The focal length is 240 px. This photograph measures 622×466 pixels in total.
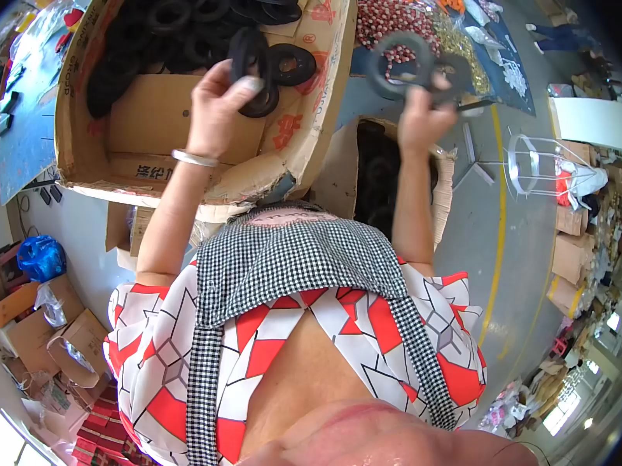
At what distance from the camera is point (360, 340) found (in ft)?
0.599

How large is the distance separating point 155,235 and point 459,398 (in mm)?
396

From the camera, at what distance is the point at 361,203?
0.792 m

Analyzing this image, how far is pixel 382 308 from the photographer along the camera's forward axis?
20.0cm

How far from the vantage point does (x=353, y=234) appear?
258 millimetres

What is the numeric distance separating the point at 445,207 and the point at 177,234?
78.3 cm

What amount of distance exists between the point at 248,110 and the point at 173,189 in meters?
0.326

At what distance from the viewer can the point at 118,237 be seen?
3.145 feet

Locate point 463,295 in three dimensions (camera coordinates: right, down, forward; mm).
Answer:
(199, 75, 258)

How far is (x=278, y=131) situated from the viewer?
58.6 centimetres

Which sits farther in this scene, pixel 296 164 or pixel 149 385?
pixel 296 164

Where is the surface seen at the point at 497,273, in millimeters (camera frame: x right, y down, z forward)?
(1781, 341, 1744)

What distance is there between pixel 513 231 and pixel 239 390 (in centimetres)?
249.9

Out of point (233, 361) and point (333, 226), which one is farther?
point (333, 226)

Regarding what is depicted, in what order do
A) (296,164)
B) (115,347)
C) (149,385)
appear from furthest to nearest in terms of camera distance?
(296,164) → (115,347) → (149,385)

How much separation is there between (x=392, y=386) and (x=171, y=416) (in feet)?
0.567

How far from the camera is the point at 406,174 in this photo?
0.315 metres

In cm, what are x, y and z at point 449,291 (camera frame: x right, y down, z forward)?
(18.3, 7.3, 27.2)

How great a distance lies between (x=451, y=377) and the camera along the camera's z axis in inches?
6.19

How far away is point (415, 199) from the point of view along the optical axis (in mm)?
321

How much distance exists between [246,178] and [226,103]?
238 millimetres

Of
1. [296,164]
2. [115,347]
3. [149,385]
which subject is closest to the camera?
[149,385]
